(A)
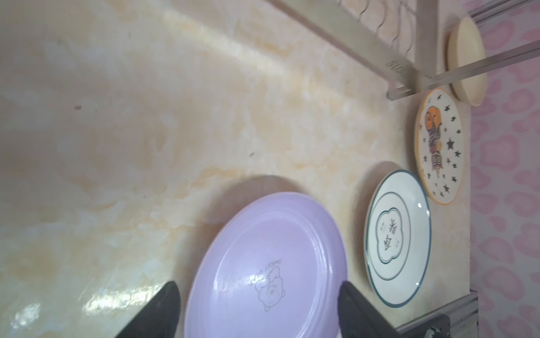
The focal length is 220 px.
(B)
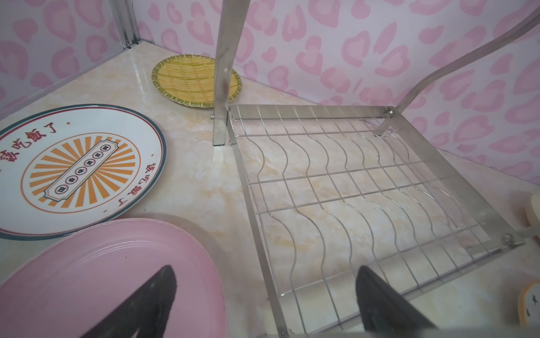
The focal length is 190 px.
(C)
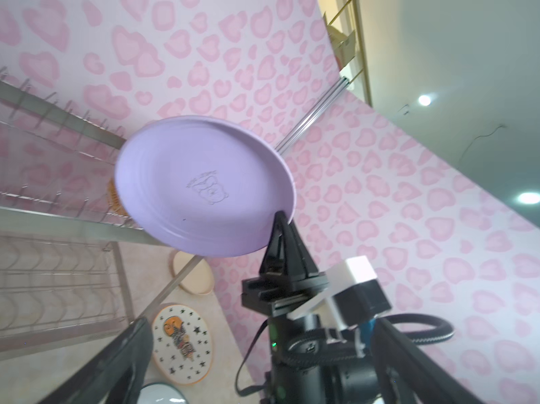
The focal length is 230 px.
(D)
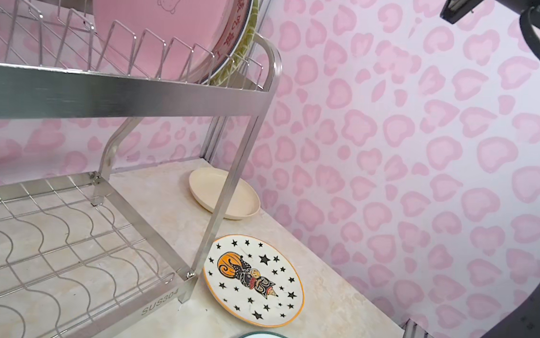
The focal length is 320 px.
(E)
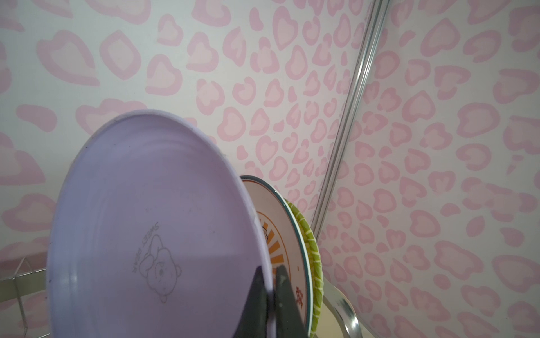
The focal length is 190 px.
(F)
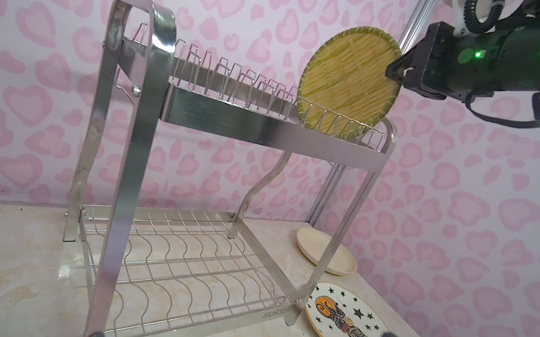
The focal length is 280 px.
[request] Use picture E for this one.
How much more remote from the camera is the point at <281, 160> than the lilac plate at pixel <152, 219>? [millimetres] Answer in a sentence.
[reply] Relative to the lilac plate at pixel <152, 219>, the point at <281, 160> is further back by 418mm.
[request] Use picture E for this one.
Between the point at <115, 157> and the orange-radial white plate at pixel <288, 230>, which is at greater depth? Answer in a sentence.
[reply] Between the point at <115, 157> and the orange-radial white plate at pixel <288, 230>, the object deeper in the scene is the orange-radial white plate at pixel <288, 230>.
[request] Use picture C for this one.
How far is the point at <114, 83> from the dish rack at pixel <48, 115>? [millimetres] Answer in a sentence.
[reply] A straight line from the point at <114, 83> to the dish rack at pixel <48, 115> would be 179mm long.
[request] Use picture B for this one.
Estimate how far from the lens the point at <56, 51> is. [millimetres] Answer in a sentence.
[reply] The distance from the camera to the point at <56, 51> is 375mm.
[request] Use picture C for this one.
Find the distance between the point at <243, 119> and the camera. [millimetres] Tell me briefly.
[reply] The scene depth at the point at <243, 119> is 798mm.
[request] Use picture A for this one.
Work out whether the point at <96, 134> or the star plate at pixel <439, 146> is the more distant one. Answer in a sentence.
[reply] Comparing how far the point at <96, 134> and the star plate at pixel <439, 146> are from the camera, the farther is the star plate at pixel <439, 146>.
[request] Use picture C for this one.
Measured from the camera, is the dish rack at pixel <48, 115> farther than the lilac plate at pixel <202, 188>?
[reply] yes
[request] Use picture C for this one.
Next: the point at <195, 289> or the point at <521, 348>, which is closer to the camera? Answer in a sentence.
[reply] In the depth comparison of the point at <195, 289> and the point at <521, 348>, the closer one is the point at <521, 348>.
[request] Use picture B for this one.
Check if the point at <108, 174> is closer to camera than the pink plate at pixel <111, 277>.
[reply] no
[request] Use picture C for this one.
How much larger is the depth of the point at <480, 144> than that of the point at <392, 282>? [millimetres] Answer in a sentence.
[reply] From the viewpoint, the point at <480, 144> is farther than the point at <392, 282> by approximately 1577mm.
